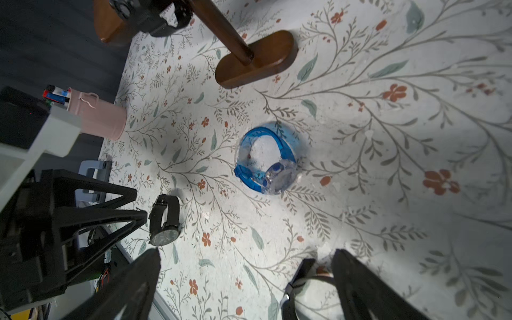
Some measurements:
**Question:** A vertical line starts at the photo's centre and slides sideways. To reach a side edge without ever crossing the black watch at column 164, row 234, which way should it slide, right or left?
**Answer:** right

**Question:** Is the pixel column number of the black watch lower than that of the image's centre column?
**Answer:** yes

